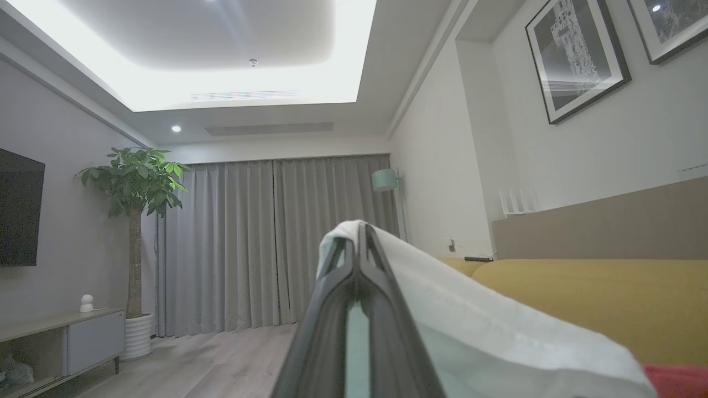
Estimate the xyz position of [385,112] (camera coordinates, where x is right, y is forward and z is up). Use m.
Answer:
(0.370, 3.147, 1.149)

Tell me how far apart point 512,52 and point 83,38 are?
3014mm

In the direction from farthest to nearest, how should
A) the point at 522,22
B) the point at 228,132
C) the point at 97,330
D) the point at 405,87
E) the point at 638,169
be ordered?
1. the point at 228,132
2. the point at 405,87
3. the point at 97,330
4. the point at 522,22
5. the point at 638,169

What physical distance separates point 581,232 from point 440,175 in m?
1.253

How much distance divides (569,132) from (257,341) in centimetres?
291.0

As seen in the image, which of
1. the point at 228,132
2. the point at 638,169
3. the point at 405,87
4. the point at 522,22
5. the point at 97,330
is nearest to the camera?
the point at 638,169

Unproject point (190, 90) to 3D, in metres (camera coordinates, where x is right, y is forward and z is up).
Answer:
(-1.587, 2.587, 1.170)

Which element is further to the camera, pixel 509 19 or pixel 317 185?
pixel 317 185

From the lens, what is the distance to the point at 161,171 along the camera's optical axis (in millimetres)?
2612

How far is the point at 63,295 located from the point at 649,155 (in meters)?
3.539

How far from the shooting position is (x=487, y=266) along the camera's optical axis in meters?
1.272

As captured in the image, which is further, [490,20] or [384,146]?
[384,146]

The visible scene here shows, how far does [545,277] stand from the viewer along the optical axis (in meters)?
0.896

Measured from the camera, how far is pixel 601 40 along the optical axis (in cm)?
110.0

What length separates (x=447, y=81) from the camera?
1.981 m

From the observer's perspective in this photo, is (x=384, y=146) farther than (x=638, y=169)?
Yes

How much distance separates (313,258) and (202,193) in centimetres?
160.5

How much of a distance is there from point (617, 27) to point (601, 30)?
0.059m

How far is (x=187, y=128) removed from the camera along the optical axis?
3.149m

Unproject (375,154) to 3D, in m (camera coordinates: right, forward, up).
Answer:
(0.296, 3.675, 0.766)

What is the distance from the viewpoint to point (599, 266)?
759 millimetres

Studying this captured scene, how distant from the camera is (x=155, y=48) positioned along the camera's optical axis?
204.5cm

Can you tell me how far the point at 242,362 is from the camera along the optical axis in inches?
81.22
